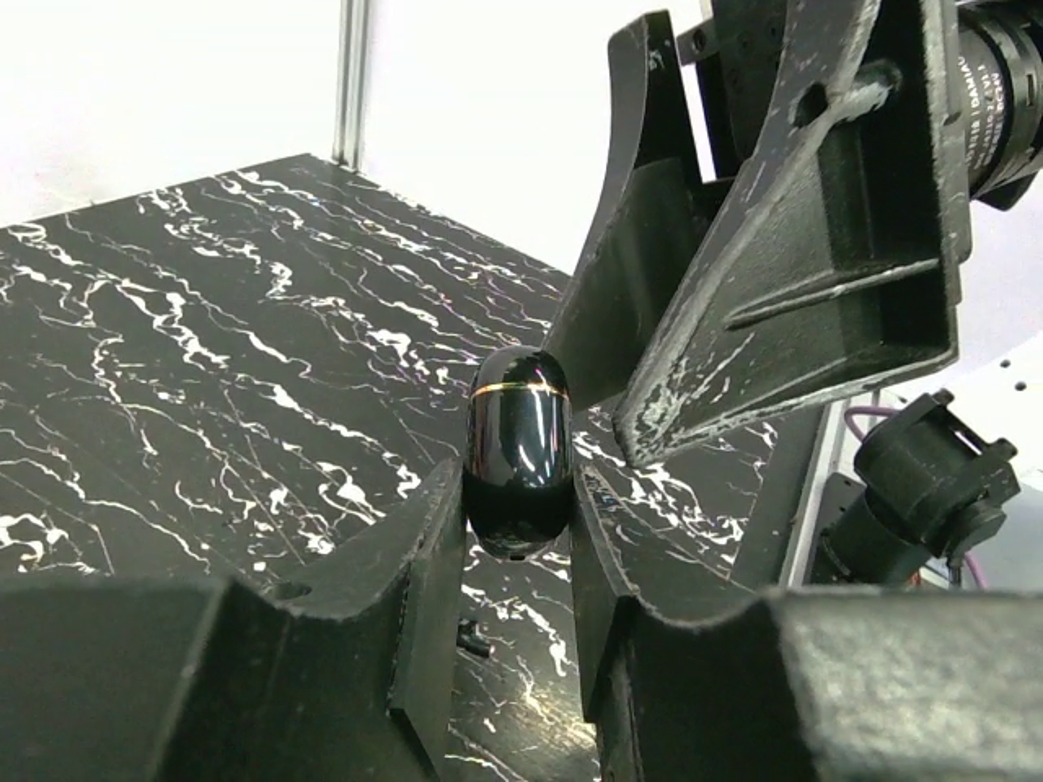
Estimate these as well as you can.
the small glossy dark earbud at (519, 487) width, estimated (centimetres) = 2.1
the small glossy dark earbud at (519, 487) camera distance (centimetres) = 12.3
